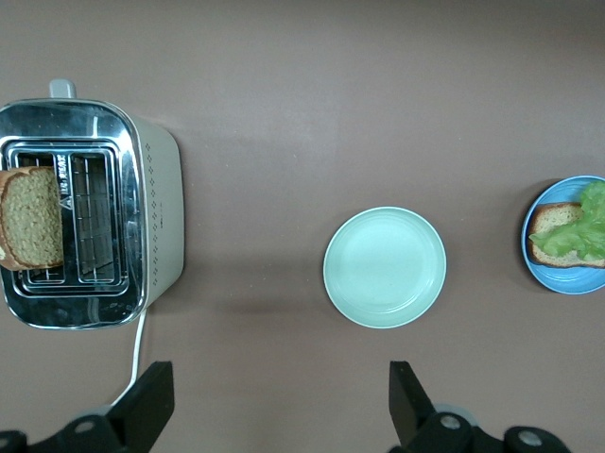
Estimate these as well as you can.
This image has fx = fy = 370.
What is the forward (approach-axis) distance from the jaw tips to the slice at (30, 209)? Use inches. 8.3 in
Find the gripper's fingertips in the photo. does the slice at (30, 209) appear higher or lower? higher
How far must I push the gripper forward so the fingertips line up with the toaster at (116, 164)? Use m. 0.228 m
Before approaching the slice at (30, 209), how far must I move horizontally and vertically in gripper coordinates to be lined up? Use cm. 26.9 cm to the left / 6.5 cm up
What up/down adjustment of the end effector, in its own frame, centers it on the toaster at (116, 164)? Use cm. 11.2 cm up
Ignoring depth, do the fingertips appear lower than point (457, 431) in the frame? no
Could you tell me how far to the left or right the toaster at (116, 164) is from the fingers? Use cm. 18.8 cm to the left
